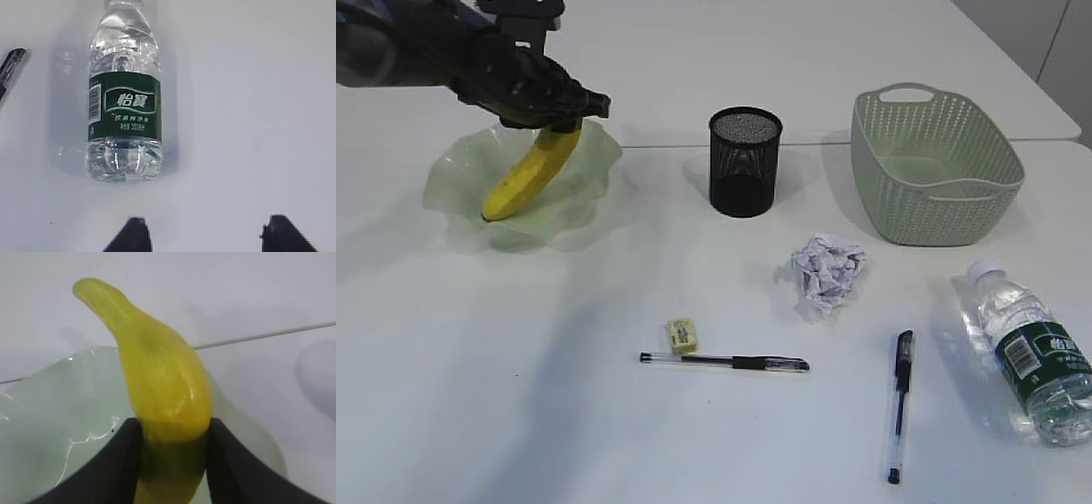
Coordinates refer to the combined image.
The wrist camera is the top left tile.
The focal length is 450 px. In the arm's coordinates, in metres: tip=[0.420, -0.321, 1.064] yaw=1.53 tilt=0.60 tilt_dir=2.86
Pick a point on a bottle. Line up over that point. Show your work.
Bottle: at (124, 102)
Spot straight below the gripper: (148, 212)
Error right in the image ≈ -0.023 m
Error up in the image ≈ 0.087 m
Image right, in the arm's axes = (cos(yaw), sin(yaw)) = (cos(1.53), sin(1.53)) = (0.041, 0.999)
Image up, in the arm's axes = (-sin(yaw), cos(yaw)) = (-0.999, 0.041)
Move = error right * image right + error up * image up = -0.023 * (0.041, 0.999) + 0.087 * (-0.999, 0.041) = (-0.088, -0.019) m
Goal = tip + move = (0.420, -0.321) + (-0.088, -0.019) = (0.332, -0.340) m
Length of the move = sqrt((-0.088)^2 + (-0.019)^2) = 0.090 m
Lined up before moving (within 0.02 m)? 0.090 >= 0.02, so no
